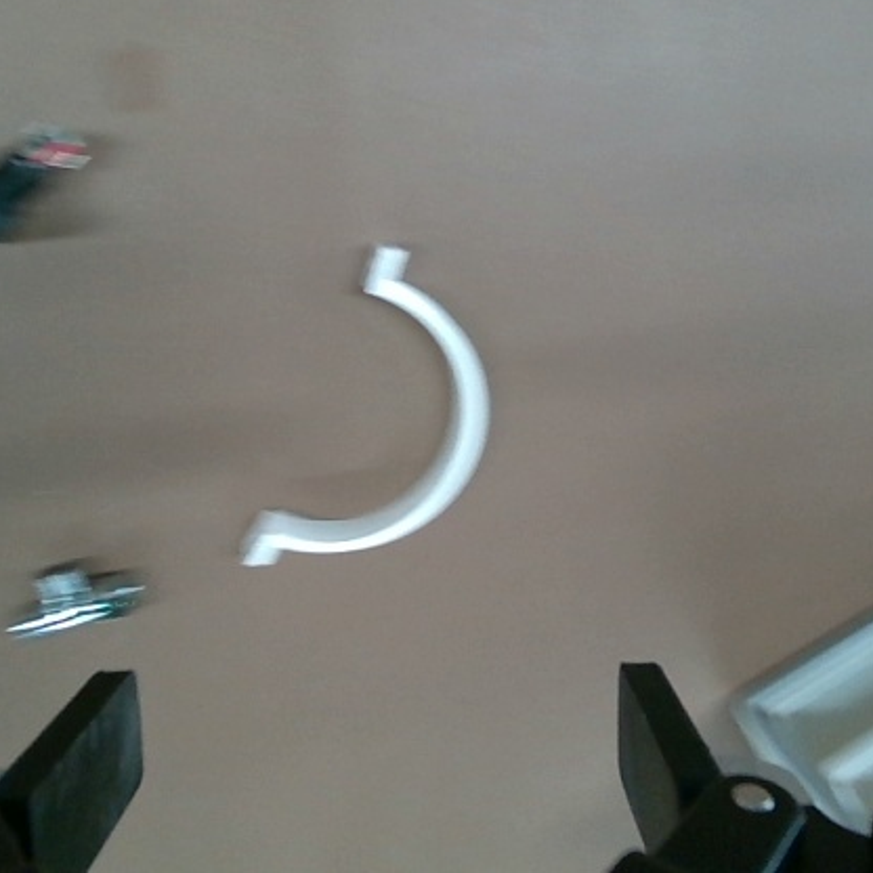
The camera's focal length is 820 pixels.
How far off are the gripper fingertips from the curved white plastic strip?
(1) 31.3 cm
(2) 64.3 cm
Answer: (1)
